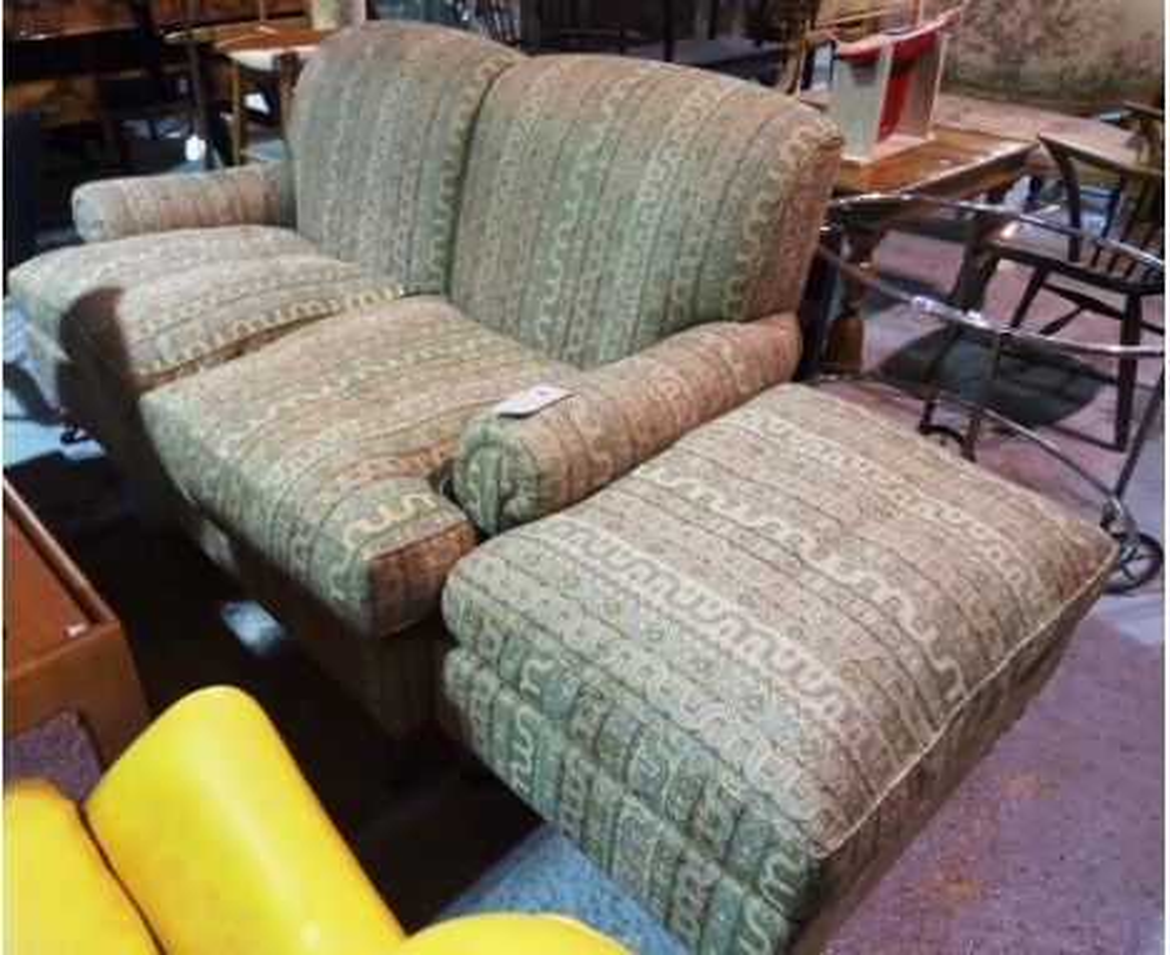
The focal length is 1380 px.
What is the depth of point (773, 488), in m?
1.737
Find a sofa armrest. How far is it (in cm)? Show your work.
Pixel: (616, 418)
Edge pixels: (458, 498), (798, 328)
Size in the image = sqrt((798 - 458)^2 + (498 - 328)^2) = 380 px
Actual size ≈ 49.1 cm
Distance = focal length * actual size / size in the image = 1380 * 49.1 / 380 = 178.3 cm
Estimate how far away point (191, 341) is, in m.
2.097
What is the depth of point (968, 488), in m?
1.764
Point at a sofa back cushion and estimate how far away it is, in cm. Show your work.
Pixel: (633, 206)
Edge pixels: (458, 236), (833, 171)
Size in the image = sqrt((833 - 458)^2 + (236 - 171)^2) = 381 px
Actual size ≈ 55.3 cm
Distance = focal length * actual size / size in the image = 1380 * 55.3 / 381 = 200.3 cm
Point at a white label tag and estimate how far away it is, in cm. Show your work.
Pixel: (531, 401)
Edge pixels: (493, 411), (568, 391)
Size in the image = sqrt((568 - 493)^2 + (411 - 391)^2) = 78 px
Actual size ≈ 9.8 cm
Distance = focal length * actual size / size in the image = 1380 * 9.8 / 78 = 173.4 cm
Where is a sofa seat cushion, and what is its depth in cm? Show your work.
Pixel: (343, 448)
Edge pixels: (203, 508), (553, 363)
Size in the image = sqrt((553 - 203)^2 + (508 - 363)^2) = 379 px
Actual size ≈ 51.2 cm
Distance = focal length * actual size / size in the image = 1380 * 51.2 / 379 = 186.4 cm
